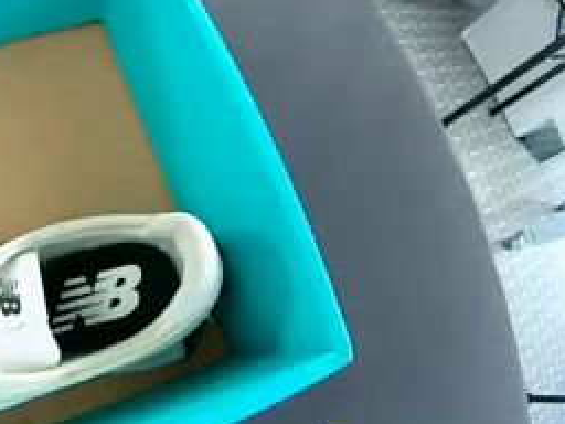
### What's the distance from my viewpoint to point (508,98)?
1819 mm

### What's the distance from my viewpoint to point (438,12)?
1946 mm

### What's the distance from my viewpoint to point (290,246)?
215 mm

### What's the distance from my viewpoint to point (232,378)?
223 mm

